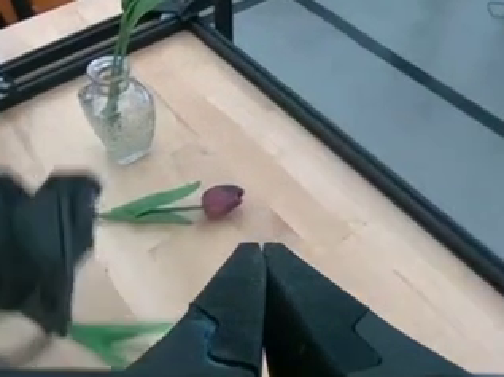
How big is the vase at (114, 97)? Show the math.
Physical span ≈ 13.1 cm
Endpoints: (95, 59), (144, 157)
Span in the image = sqrt((144 - 95)^2 + (157 - 59)^2) = 110 px
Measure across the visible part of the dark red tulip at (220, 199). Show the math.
Physical span ≈ 4.8 cm
Endpoints: (202, 209), (242, 189)
Span in the image = sqrt((242 - 202)^2 + (209 - 189)^2) = 45 px
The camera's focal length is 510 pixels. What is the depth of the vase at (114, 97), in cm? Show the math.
Distance = focal length * physical span / span in the image = 510 * 13.1 / 110 = 60.7 cm
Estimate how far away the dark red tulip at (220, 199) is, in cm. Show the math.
Distance = focal length * physical span / span in the image = 510 * 4.8 / 45 = 54.4 cm
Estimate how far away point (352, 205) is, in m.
0.572
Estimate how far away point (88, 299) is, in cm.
51.3
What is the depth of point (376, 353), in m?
0.061
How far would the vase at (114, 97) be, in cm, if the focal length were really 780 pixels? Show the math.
Distance = focal length * physical span / span in the image = 780 * 13.1 / 110 = 92.9 cm
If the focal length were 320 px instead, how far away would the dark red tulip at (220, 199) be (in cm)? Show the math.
Distance = focal length * physical span / span in the image = 320 * 4.8 / 45 = 34.1 cm
